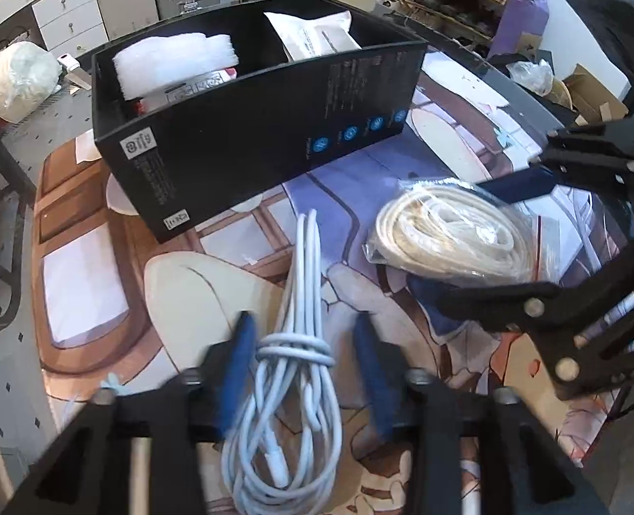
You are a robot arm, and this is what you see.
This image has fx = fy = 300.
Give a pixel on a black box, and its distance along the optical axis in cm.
[257, 131], 12 centimeters
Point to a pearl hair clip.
No pearl hair clip in this image.
